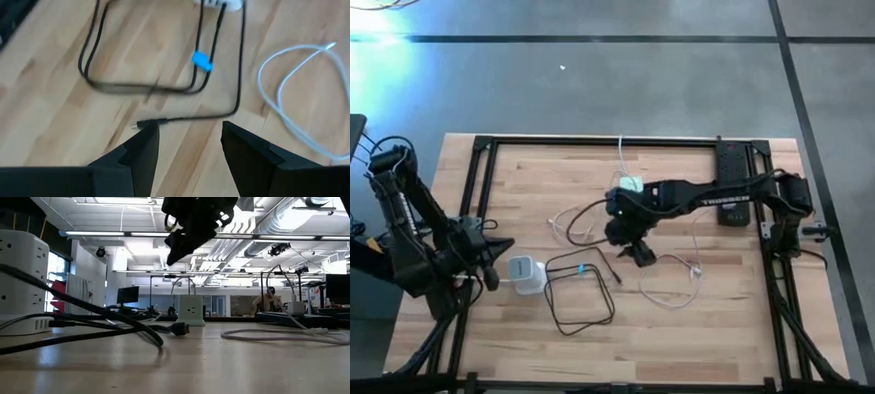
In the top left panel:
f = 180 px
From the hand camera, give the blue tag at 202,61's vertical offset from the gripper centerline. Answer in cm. up: 1.9
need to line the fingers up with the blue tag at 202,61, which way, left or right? right
